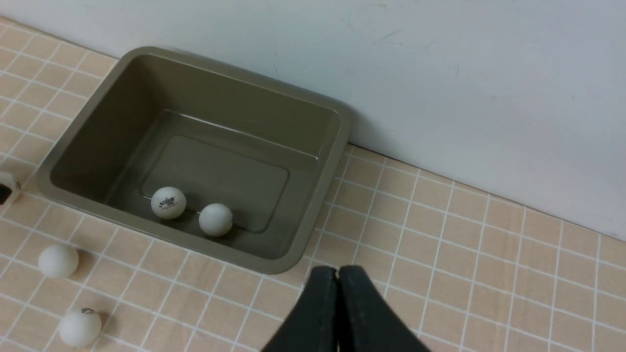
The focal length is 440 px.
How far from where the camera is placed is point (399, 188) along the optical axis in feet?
1.943

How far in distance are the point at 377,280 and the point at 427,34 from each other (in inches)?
11.18

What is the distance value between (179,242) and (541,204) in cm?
44.6

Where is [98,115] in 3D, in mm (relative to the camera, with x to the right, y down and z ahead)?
(-268, -82, 533)

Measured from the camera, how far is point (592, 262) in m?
0.554

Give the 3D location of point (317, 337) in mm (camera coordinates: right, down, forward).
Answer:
(-1, 28, 81)

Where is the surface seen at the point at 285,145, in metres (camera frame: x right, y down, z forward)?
(-0.052, -0.053, 0.613)

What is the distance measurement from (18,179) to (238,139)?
0.935ft

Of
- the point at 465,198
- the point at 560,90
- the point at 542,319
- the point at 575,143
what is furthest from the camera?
the point at 465,198

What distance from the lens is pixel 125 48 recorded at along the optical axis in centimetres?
64.9

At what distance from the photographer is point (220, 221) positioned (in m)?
0.524

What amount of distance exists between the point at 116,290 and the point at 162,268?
5.4 centimetres

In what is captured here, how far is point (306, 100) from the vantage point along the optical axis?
1.769ft

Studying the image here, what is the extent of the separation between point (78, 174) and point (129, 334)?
0.195 m

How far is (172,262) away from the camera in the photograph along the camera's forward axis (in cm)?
53.4

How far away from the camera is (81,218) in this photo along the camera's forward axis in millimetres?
555

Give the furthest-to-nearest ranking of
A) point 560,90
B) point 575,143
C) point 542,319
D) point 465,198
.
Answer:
point 465,198 → point 542,319 → point 575,143 → point 560,90

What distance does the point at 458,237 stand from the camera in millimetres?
563

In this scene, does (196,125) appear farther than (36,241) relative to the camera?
Yes

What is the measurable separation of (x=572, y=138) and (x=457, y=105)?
0.121 metres

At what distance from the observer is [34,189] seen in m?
0.571

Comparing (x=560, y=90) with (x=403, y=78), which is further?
(x=403, y=78)
